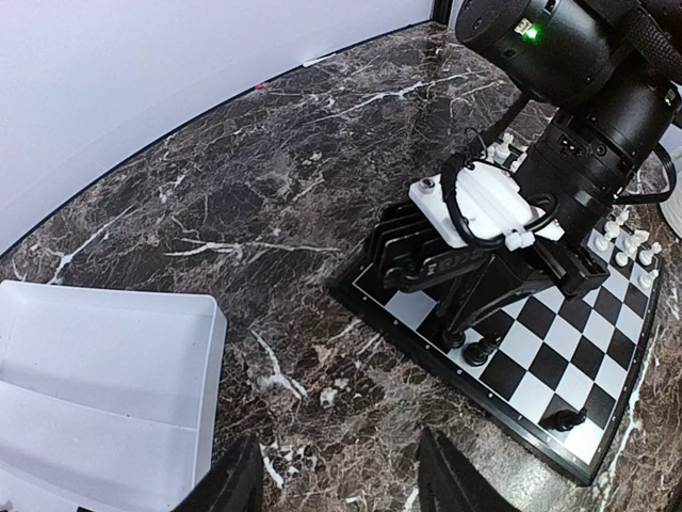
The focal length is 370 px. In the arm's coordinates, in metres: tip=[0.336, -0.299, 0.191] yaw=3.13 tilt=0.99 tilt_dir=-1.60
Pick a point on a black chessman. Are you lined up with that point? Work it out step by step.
Black chessman: at (476, 354)
Going straight down, the gripper lands at: (335, 461)
Error right in the image ~ 0.107 m
Error up in the image ~ 0.071 m
Image right, in the arm's axes = (cos(yaw), sin(yaw)) = (cos(3.13), sin(3.13)) = (-1.000, 0.012)
Image up, in the arm's axes = (-sin(yaw), cos(yaw)) = (-0.012, -1.000)
Move = error right * image right + error up * image up = 0.107 * (-1.000, 0.012) + 0.071 * (-0.012, -1.000) = (-0.108, -0.070) m
New position = tip + move = (0.336, -0.299) + (-0.108, -0.070) = (0.228, -0.369) m
Distance to move = sqrt((-0.108)**2 + (-0.070)**2) = 0.129 m
Lined up (within 0.02 m)? 0.129 >= 0.02, so no
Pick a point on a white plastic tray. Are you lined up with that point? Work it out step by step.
White plastic tray: at (110, 373)
Going straight down, the gripper lands at: (335, 461)
Error right in the image ~ -0.197 m
Error up in the image ~ 0.058 m
Image right, in the arm's axes = (cos(yaw), sin(yaw)) = (cos(3.13), sin(3.13)) = (-1.000, 0.012)
Image up, in the arm's axes = (-sin(yaw), cos(yaw)) = (-0.012, -1.000)
Move = error right * image right + error up * image up = -0.197 * (-1.000, 0.012) + 0.058 * (-0.012, -1.000) = (0.196, -0.060) m
New position = tip + move = (0.336, -0.299) + (0.196, -0.060) = (0.532, -0.359) m
Distance to move = sqrt(0.196**2 + (-0.060)**2) = 0.205 m
Lined up (within 0.02 m)? 0.205 >= 0.02, so no
